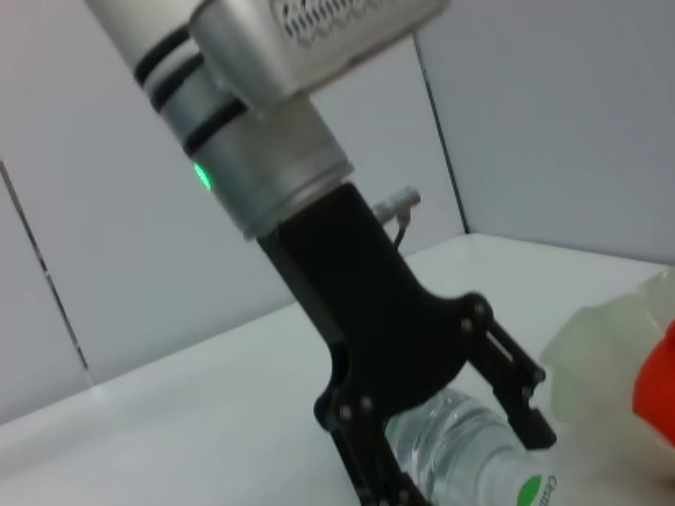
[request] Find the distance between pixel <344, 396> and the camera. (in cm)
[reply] 40.6 centimetres.
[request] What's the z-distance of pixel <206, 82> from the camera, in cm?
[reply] 38.1 centimetres.
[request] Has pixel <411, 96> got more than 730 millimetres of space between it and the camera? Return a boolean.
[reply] True
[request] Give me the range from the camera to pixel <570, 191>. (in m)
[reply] 0.837 metres.
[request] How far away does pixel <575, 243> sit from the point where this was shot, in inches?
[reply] 33.8 inches.
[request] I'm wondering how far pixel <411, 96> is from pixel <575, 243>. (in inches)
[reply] 9.2 inches.
